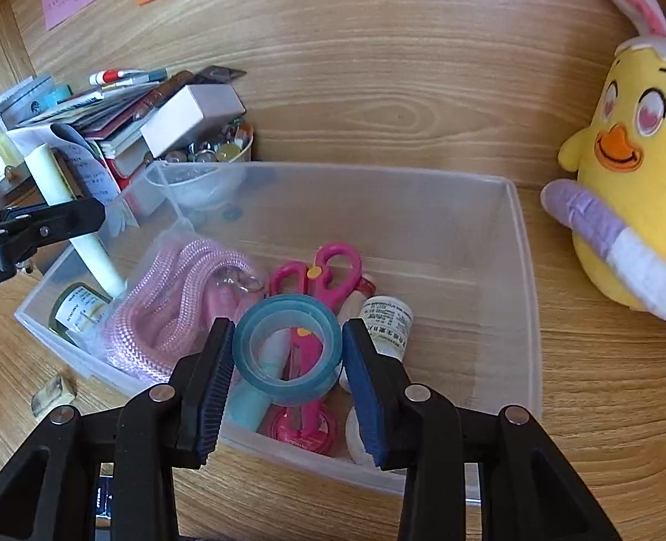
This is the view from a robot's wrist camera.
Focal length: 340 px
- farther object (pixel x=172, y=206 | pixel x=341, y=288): Pixel x=172, y=206.
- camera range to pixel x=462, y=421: 0.08 meters.
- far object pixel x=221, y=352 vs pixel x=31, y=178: Pixel x=31, y=178.
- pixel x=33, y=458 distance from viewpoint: 0.04 meters.
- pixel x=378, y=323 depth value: 0.17 meters.
